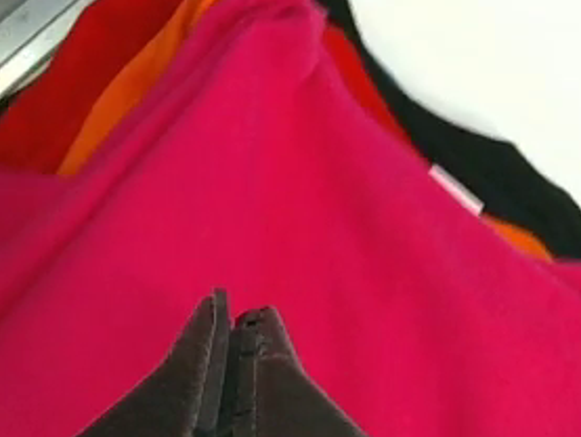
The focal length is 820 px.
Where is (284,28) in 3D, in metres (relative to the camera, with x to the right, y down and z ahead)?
(-0.002, -0.057, 0.248)

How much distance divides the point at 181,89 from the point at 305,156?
48 millimetres

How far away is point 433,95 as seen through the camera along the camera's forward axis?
1.282 ft

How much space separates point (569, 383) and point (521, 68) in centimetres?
19.0

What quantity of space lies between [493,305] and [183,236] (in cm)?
10.3

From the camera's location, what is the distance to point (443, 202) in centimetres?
27.1

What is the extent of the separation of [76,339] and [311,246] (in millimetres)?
80

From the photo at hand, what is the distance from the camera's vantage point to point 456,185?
35.8 cm

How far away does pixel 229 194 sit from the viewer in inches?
9.48

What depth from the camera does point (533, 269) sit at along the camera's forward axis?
0.274 m

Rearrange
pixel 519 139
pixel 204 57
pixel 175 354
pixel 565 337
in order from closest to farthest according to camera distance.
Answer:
1. pixel 175 354
2. pixel 204 57
3. pixel 565 337
4. pixel 519 139

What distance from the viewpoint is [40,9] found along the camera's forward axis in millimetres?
363

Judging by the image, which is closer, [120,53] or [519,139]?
[120,53]

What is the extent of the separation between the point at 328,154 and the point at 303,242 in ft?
0.097

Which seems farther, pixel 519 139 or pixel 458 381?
pixel 519 139

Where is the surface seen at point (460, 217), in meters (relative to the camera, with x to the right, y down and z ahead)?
(0.056, 0.000, 0.272)

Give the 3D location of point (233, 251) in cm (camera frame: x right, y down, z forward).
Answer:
(-1.7, 1.0, 24.3)

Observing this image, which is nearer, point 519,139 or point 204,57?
point 204,57

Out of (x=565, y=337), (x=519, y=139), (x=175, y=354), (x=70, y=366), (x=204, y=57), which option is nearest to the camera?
(x=175, y=354)

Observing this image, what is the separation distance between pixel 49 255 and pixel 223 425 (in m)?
0.147

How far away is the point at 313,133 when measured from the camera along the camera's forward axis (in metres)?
0.263

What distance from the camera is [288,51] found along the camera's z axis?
251mm

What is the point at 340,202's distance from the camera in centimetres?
26.4
